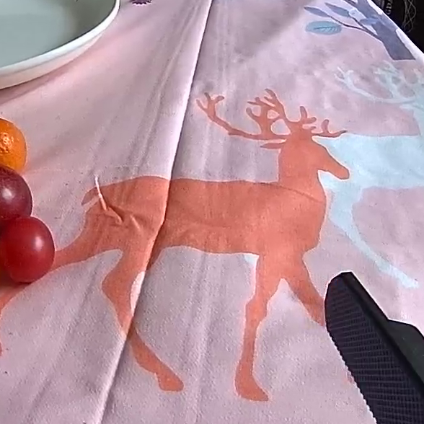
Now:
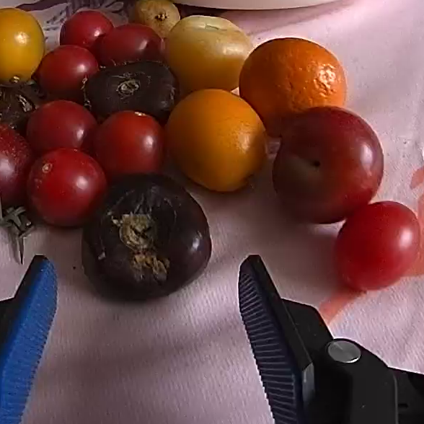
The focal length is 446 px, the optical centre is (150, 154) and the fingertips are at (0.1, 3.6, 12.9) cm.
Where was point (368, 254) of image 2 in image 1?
[16, 259]
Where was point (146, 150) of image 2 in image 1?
out of view
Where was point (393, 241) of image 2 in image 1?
[28, 247]
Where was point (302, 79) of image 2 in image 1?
out of view
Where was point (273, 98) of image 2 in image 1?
out of view
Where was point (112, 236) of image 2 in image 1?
out of view
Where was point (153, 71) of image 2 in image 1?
out of view
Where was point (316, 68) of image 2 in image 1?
out of view
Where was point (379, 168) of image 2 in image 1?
[23, 200]
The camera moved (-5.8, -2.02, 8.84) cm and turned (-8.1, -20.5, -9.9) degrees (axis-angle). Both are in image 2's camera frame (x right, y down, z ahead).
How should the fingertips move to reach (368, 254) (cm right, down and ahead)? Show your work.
Match in image 1: (16, 259)
Lens distortion: too large to triangulate
Depth ~ 12.3 cm
Right of the camera ~ 6.7 cm
Down from the camera ~ 3.1 cm
Offset = (right, down, depth) - fingertips = (6.7, 3.1, 12.3) - (0.1, 3.6, 12.9) = (6.6, -0.5, -0.6) cm
Between the fingers? no
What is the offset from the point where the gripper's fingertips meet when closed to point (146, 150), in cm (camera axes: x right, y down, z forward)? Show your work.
Match in image 1: out of view, so can't triangulate
Depth ~ 16.5 cm
Right of the camera = (x - centre x) * depth / focal length = (146 - 150) * 16.5 / 446 = -0.1 cm
Down from the camera = (y - centre y) * depth / focal length = (150 - 154) * 16.5 / 446 = -0.1 cm
Offset = (right, down, depth) - fingertips = (-0.1, -0.1, 16.5) - (0.1, 3.6, 12.9) = (-0.2, -3.7, 3.6) cm
Between the fingers? no
